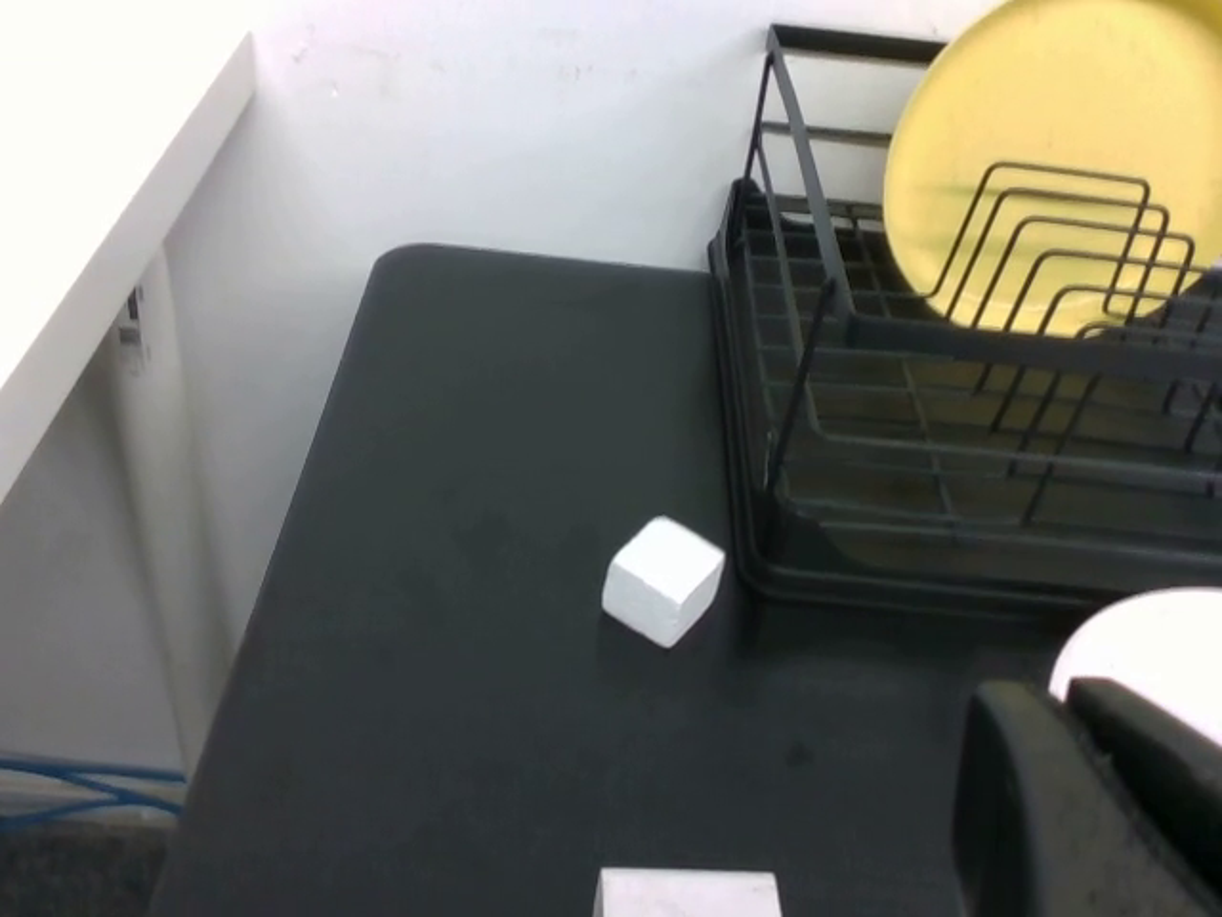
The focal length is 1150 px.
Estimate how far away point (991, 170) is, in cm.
59.9
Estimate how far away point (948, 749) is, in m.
0.439
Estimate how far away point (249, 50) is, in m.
0.662
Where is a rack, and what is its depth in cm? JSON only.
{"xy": [898, 501], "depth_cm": 51.8}
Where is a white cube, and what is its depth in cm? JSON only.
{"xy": [663, 574], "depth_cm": 45.7}
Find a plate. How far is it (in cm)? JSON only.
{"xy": [1096, 94], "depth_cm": 58.4}
